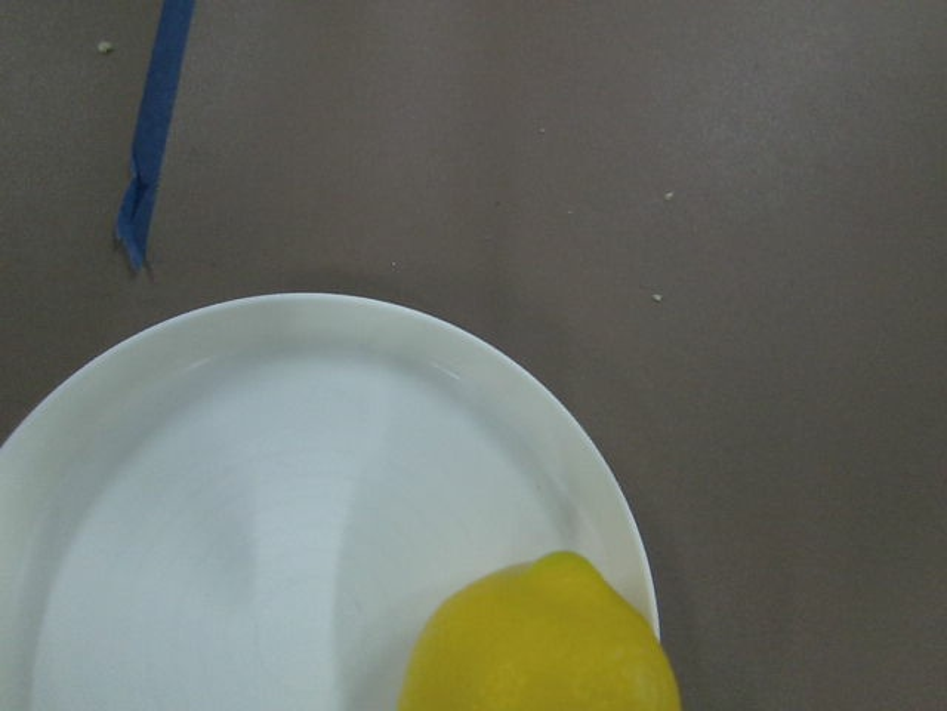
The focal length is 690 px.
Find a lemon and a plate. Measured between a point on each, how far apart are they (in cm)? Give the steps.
Lemon: at (539, 642), depth ≈ 15.9 cm
Plate: at (283, 474), depth ≈ 19.2 cm
Difference in the image plane ≈ 7.6 cm
Depth difference = 19.2 - 15.9 = 3.3 cm
Total distance = √(difference in the image plane² + depth difference²) = √(7.6² + 3.3²) = 8.3 cm
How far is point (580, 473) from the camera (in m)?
0.189
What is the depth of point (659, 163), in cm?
21.2
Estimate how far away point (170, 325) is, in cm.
18.0
